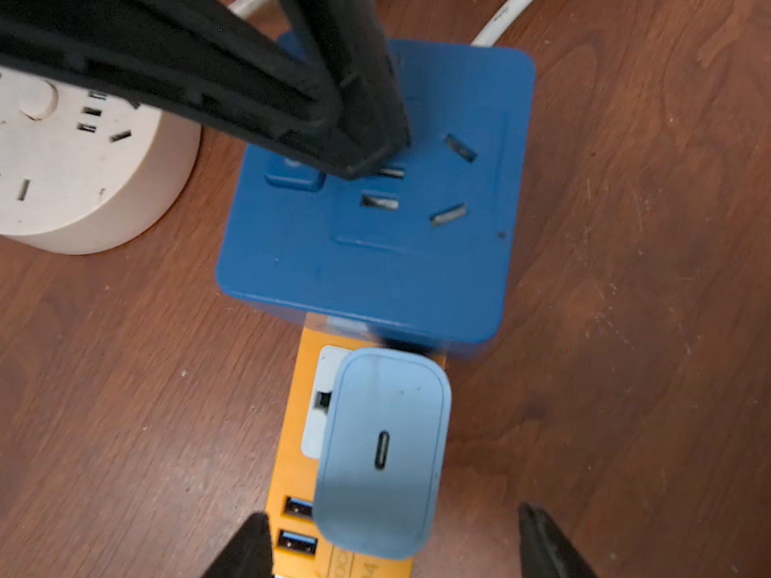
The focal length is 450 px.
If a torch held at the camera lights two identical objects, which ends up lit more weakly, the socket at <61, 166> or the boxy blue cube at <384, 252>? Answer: the socket
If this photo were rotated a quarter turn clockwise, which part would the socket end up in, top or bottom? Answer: top
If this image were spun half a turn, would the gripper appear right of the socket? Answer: no
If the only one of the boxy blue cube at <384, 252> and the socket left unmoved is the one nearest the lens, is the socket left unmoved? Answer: no
